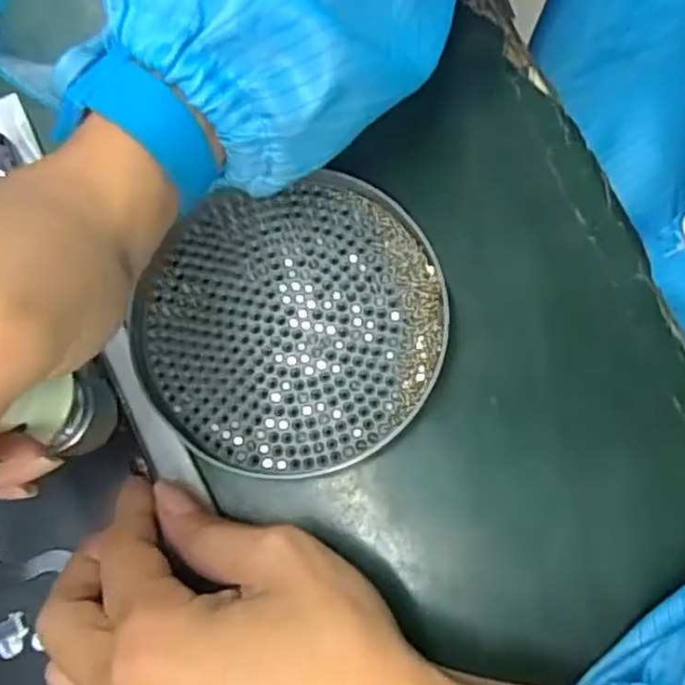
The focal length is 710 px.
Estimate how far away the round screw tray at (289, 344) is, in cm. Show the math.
Endpoints: (128, 324), (450, 324)
True size ~ 12.0 cm
Size in pixels = 450 - 128 = 322 px
Distance = focal length * true size / size in pixels = 710 * 12.0 / 322 = 26.5 cm
